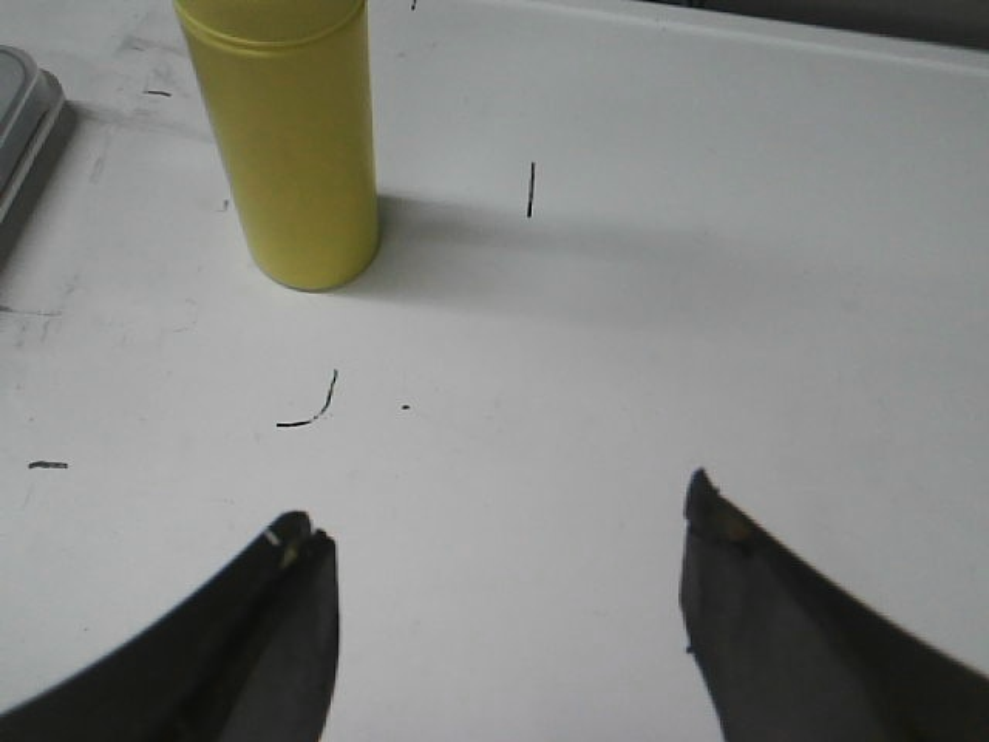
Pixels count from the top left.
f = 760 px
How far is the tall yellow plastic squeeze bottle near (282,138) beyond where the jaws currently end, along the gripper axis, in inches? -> about 7.4in
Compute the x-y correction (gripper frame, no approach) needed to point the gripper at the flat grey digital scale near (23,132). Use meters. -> left 0.223m / up 0.042m
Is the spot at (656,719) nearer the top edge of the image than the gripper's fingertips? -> no
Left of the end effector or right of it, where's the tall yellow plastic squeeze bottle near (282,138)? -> left
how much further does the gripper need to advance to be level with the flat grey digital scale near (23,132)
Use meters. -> about 0.273m
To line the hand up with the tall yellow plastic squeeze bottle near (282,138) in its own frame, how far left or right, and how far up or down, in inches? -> left 3.1in / up 1.8in
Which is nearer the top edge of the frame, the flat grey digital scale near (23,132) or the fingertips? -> the flat grey digital scale near (23,132)
